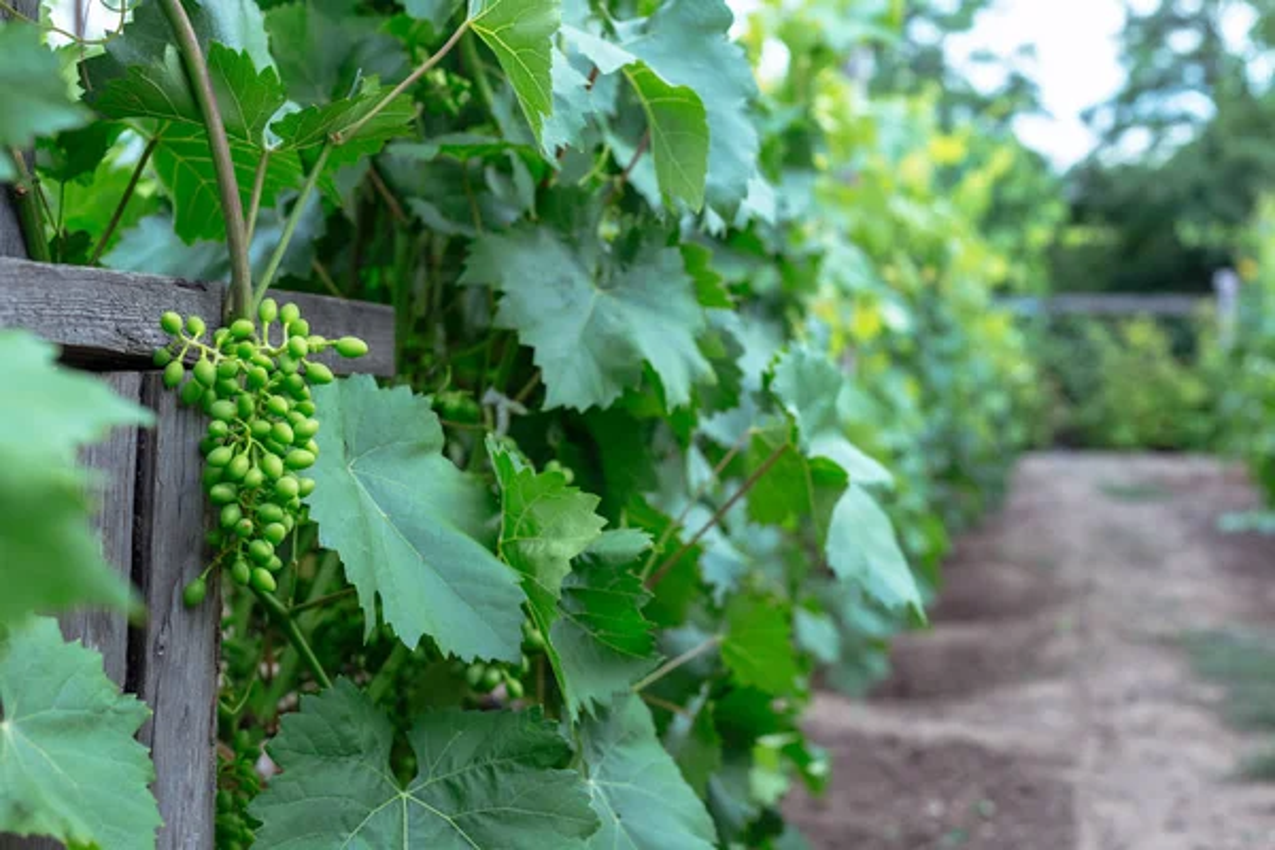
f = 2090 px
Q: how wide the green grape cluster at (251, 430) is, in mm? Return JSON.
A: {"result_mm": 70}
Q: Can you estimate how long the green grape cluster at (251, 430) is, in mm? Return JSON.
A: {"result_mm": 125}
Q: So how far away from us is the green grape cluster at (251, 430) in this picture, in mm? Return JSON.
A: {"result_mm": 915}
Q: Tell me the distance from the viewpoint to the grapevine leaf at (411, 523). (Unit: mm) Return JSON.
A: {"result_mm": 978}
